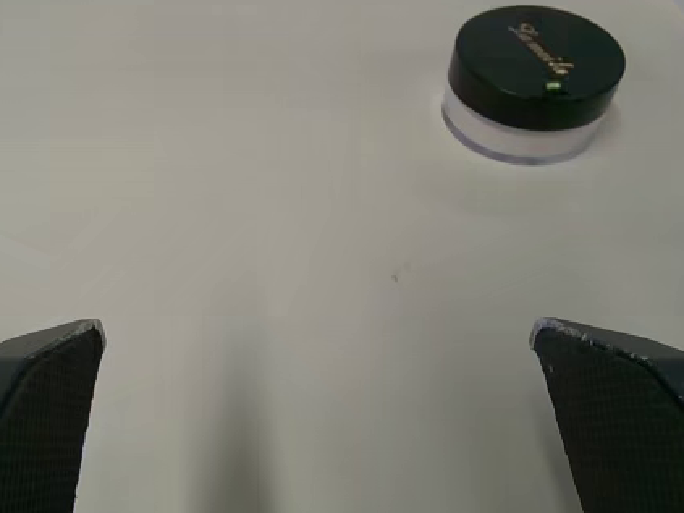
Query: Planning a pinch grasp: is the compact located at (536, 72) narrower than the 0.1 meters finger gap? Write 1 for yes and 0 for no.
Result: 1
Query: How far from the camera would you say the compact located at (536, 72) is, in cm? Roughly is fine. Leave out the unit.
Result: 19
